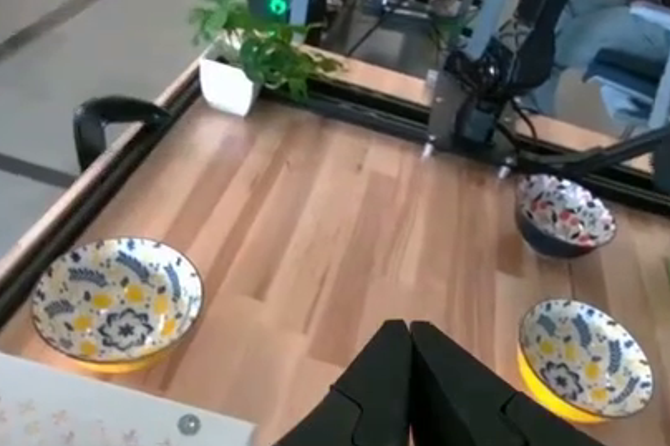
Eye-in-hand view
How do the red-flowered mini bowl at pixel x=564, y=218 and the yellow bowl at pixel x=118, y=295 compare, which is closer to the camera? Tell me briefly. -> The yellow bowl, by the look of it.
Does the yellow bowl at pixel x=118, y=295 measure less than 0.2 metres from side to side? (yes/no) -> yes
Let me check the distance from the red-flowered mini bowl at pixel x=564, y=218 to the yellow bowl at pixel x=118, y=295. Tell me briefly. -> About 0.500 metres apart.
